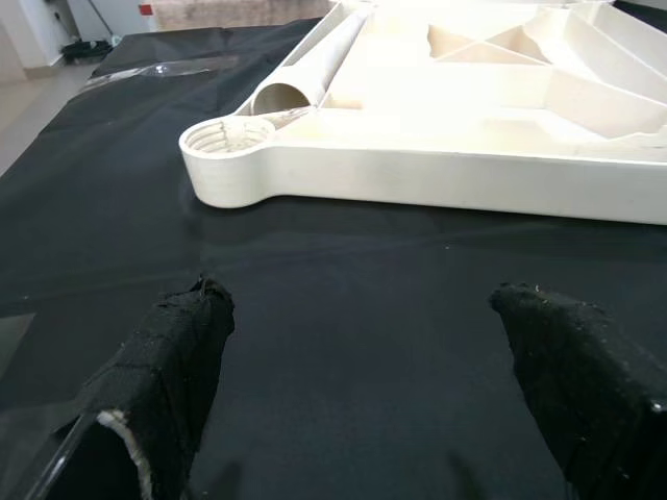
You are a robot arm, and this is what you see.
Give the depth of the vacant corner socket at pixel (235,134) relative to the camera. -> It's about 28.1 centimeters away.
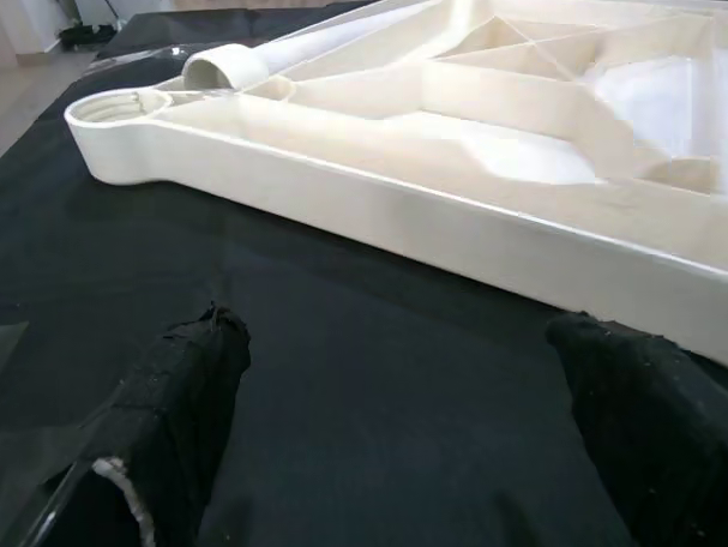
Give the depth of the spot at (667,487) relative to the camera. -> It's about 6.7 centimeters away.
